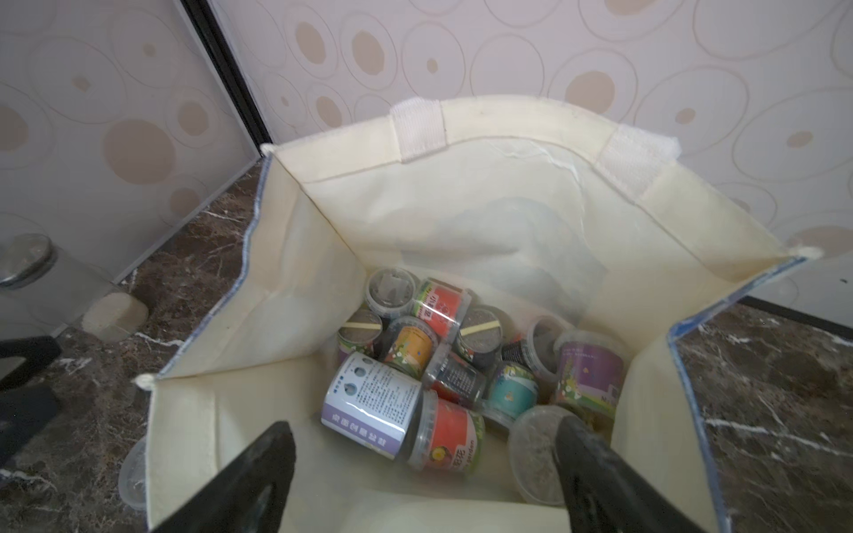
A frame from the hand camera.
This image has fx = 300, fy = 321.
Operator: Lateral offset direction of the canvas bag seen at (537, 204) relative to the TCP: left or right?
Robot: right
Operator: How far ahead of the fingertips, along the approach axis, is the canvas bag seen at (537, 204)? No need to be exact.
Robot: 8 in
